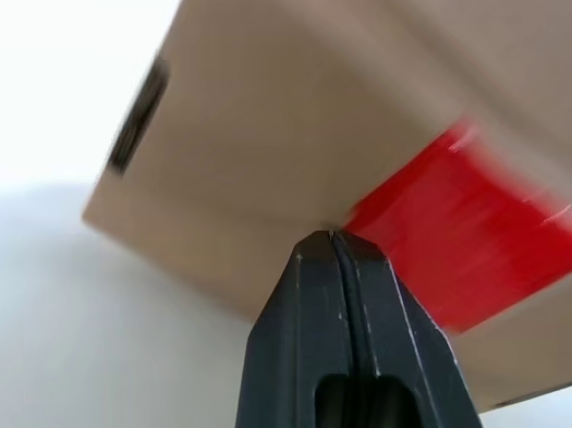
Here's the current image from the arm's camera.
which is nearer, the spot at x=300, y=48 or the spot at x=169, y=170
The spot at x=300, y=48
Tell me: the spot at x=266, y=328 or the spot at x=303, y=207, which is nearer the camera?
The spot at x=266, y=328
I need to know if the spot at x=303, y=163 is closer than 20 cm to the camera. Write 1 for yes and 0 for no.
1
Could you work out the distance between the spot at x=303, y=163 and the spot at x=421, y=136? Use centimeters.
2 cm
